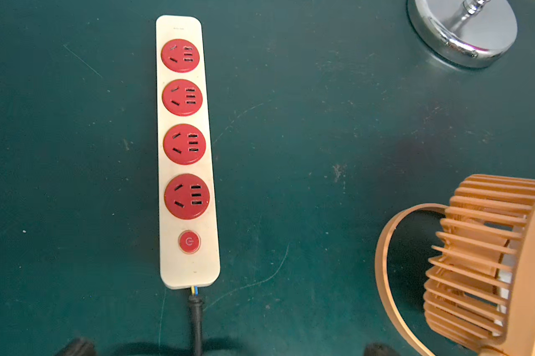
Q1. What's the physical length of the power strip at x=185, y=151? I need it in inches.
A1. It comes to about 9.2 in.

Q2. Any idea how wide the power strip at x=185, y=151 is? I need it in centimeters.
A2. Something like 4.4 cm.

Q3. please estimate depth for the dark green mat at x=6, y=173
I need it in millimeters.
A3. It's about 237 mm away.

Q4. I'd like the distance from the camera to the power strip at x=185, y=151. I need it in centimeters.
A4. Roughly 23.4 cm.

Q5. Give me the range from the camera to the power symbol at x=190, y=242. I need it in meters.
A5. Approximately 0.215 m.

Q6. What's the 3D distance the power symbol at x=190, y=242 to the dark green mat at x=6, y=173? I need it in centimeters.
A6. My estimate is 16.8 cm.

